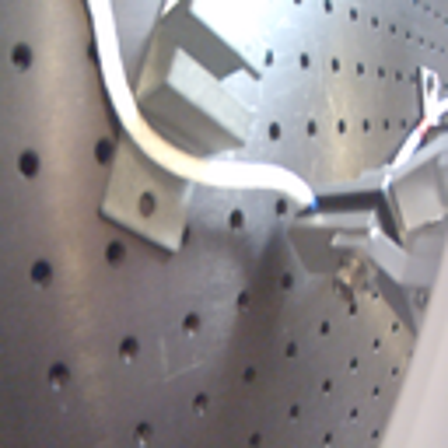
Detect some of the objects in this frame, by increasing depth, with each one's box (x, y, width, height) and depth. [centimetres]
gray metal bracket: [102, 0, 157, 252], 8.7 cm
white cable: [88, 0, 227, 206], 10.8 cm
white cable: [392, 98, 56, 70], 21.1 cm

